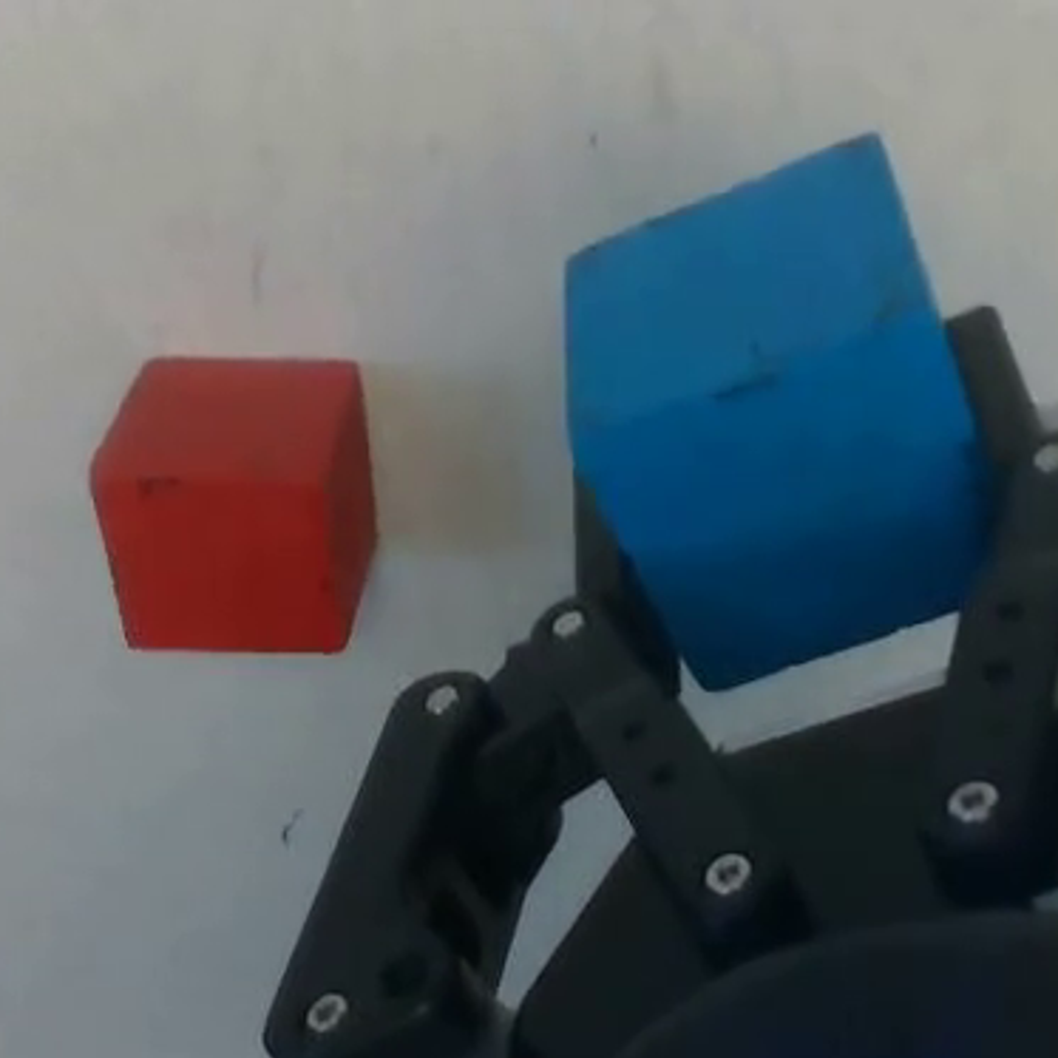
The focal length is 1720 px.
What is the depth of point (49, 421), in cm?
41.5
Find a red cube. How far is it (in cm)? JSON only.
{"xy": [234, 492], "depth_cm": 36.3}
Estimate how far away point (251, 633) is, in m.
0.388
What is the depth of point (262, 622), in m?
0.386
